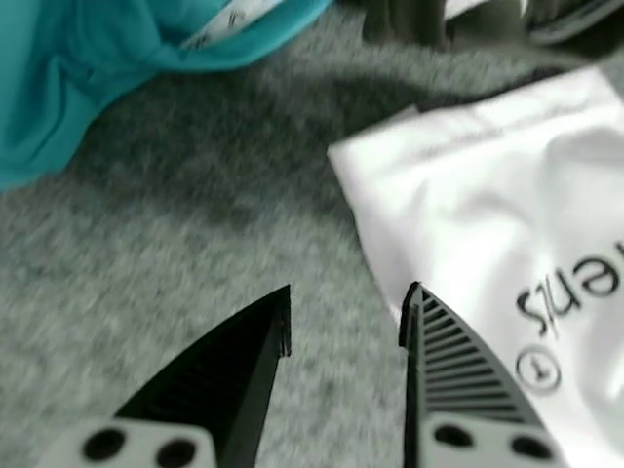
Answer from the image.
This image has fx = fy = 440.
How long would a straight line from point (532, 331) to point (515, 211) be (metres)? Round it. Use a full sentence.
The distance from point (532, 331) to point (515, 211) is 0.04 metres.
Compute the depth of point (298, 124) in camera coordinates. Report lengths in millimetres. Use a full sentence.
Measured from the camera, point (298, 124) is 146 millimetres away.
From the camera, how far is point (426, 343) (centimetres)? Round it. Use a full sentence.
Point (426, 343) is at a depth of 10 centimetres.
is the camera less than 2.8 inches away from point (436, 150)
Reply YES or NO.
NO
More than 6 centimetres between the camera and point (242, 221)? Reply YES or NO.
YES
